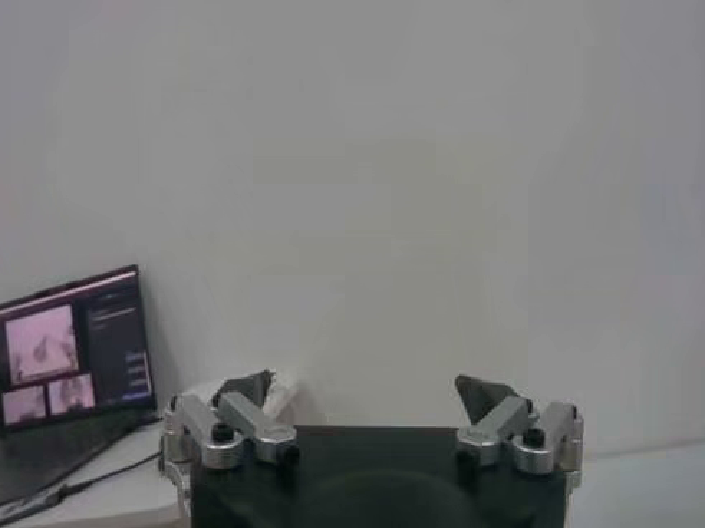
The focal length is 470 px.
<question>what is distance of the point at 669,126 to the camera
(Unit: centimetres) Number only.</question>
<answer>62.8</answer>
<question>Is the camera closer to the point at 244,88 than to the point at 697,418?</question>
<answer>no</answer>
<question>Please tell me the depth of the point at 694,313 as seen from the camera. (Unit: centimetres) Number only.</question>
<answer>64.0</answer>
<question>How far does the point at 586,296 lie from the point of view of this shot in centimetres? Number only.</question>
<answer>66.9</answer>
